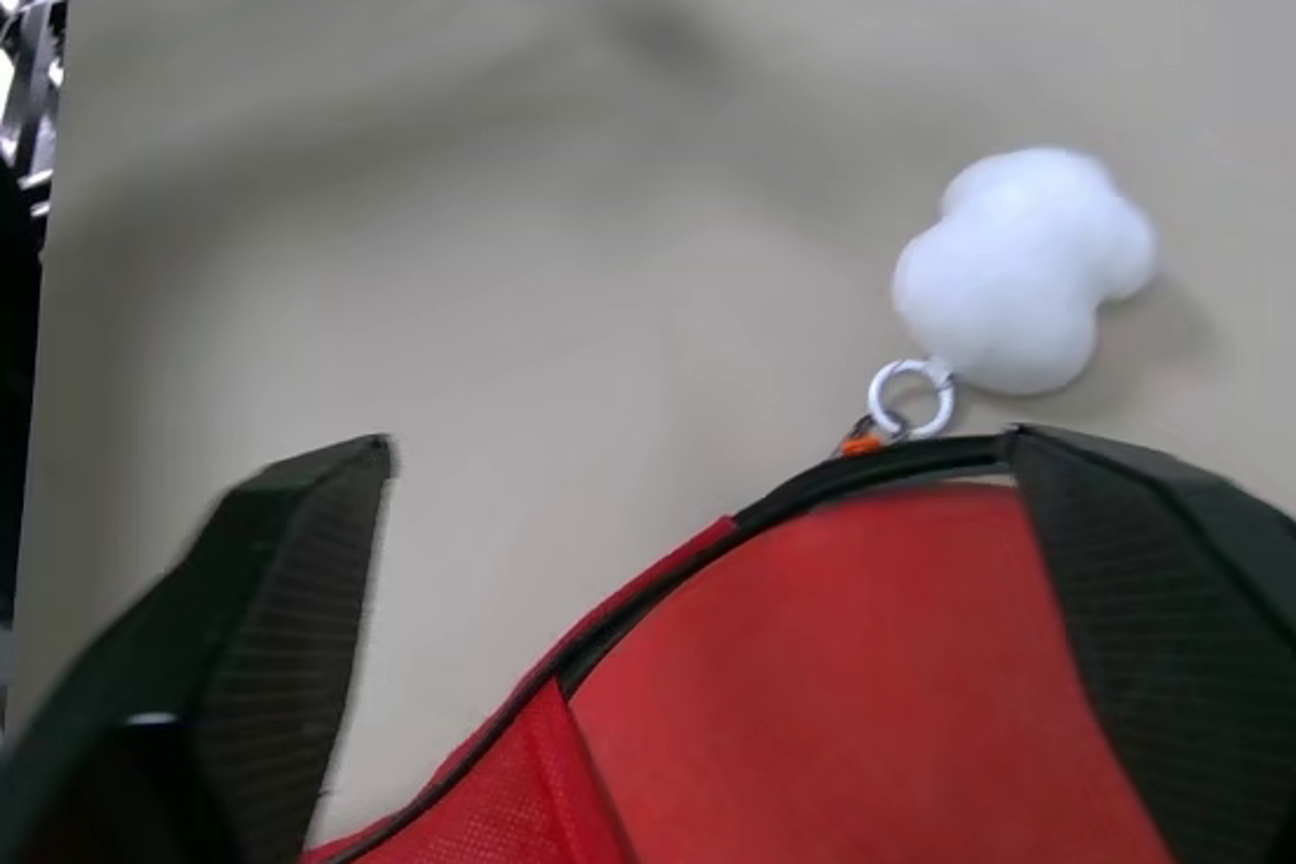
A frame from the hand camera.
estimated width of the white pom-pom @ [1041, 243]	4.9 cm
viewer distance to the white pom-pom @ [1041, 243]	22.8 cm
